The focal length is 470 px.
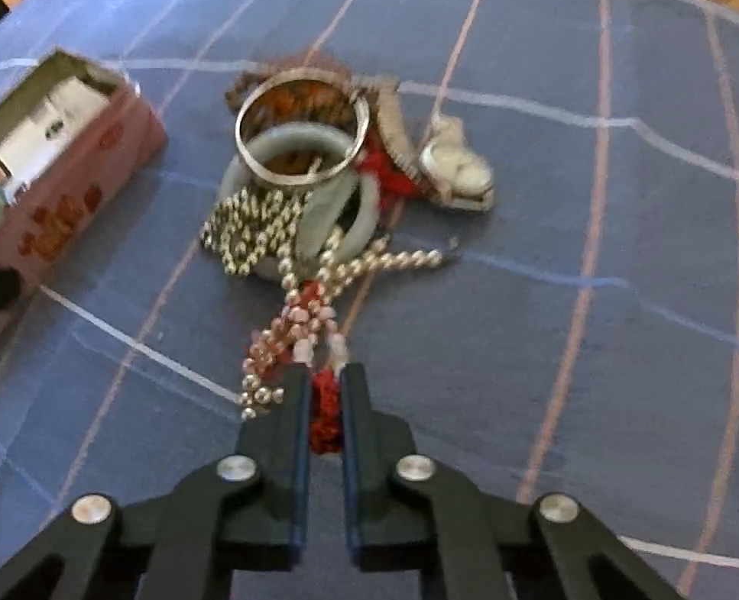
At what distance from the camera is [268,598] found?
5.85 inches

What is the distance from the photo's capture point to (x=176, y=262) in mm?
216

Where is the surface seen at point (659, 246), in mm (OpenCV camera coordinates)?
(131, -21, 180)

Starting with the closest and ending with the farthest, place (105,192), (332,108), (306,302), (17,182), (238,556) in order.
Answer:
(238,556), (306,302), (332,108), (105,192), (17,182)

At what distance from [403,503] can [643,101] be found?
24.6 cm

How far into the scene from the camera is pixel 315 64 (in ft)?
0.850

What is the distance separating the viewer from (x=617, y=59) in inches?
8.85

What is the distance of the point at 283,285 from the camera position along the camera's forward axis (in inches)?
7.28

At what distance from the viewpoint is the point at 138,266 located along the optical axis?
8.62 inches

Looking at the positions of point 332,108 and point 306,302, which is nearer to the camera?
point 306,302

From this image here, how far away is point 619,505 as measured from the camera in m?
0.143

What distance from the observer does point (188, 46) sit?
294mm

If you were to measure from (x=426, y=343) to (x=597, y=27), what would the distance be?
0.233 metres

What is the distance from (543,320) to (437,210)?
0.223 ft

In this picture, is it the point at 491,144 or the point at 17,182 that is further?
the point at 17,182

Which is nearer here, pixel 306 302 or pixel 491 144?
pixel 306 302

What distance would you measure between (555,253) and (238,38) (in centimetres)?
25.8

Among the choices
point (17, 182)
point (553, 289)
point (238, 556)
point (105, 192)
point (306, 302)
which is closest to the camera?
point (238, 556)

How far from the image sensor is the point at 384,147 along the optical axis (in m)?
0.205

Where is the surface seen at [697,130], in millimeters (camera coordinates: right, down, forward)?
(185, -87, 200)

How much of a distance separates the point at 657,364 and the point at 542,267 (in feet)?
0.211

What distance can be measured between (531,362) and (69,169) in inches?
9.73

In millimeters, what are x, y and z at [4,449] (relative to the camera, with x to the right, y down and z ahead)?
(-190, 86, 185)
